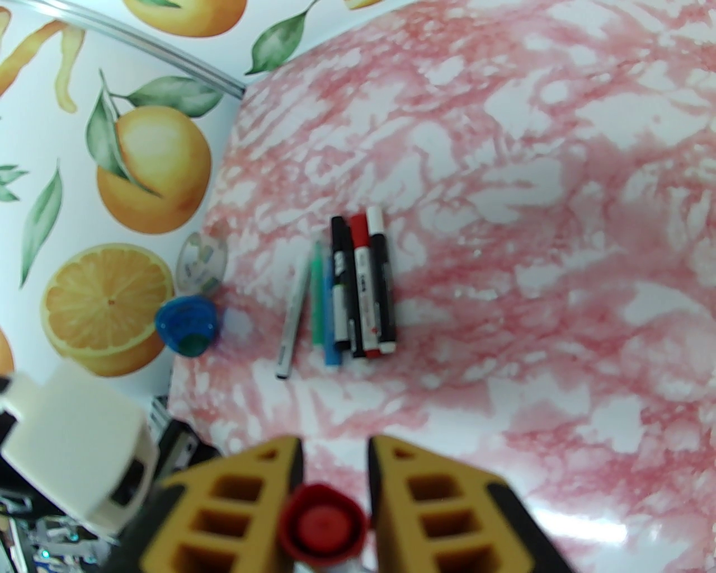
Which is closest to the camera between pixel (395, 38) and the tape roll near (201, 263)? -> pixel (395, 38)
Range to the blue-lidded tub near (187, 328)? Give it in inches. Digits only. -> 20.8
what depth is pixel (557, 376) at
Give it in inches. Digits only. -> 8.7
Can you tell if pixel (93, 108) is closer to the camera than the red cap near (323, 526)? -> No.
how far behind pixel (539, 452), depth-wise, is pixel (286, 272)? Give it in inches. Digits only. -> 9.9
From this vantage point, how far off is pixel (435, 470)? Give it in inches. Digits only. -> 2.7
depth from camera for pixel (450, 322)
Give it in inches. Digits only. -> 11.6
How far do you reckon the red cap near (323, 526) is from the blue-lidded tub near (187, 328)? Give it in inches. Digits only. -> 20.5
